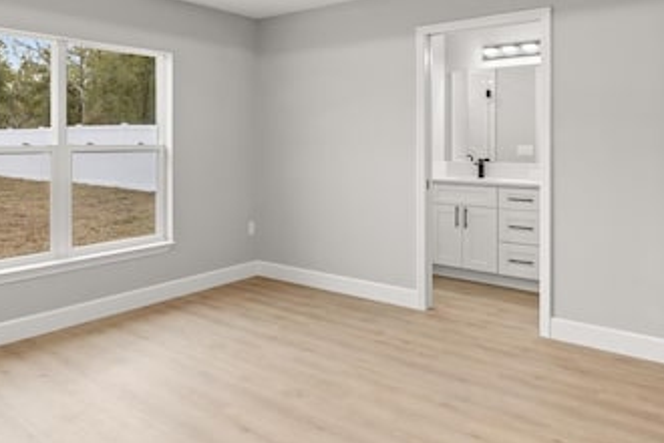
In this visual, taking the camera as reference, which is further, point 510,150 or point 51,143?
point 510,150

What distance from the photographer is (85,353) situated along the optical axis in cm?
347

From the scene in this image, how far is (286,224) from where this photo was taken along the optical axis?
17.9 feet

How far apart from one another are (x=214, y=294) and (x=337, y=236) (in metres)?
1.18

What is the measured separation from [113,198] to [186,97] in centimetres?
107

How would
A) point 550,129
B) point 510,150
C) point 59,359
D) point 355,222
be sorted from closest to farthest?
point 59,359 → point 550,129 → point 355,222 → point 510,150

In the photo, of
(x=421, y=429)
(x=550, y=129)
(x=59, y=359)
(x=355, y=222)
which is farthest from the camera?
(x=355, y=222)

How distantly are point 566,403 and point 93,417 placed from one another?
2.33 m

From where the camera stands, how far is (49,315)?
12.5ft

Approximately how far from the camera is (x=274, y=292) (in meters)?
5.06

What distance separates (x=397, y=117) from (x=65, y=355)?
119 inches

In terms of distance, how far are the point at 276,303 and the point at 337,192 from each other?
3.63ft

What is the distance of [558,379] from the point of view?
354 centimetres

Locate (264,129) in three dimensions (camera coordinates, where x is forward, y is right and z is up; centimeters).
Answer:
(550, -67, 89)

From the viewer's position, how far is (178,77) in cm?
464

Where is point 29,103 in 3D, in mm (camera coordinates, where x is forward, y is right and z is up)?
(3654, -2084, 803)

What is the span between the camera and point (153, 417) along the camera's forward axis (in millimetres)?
2754

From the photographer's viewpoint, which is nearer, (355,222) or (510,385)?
(510,385)

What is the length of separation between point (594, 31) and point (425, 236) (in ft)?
6.07

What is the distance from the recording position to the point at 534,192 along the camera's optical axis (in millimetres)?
5292

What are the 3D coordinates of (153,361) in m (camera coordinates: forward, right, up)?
(3.42, -1.07, -0.82)

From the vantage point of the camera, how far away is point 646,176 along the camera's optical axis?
3.83 meters

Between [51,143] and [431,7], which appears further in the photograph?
[431,7]
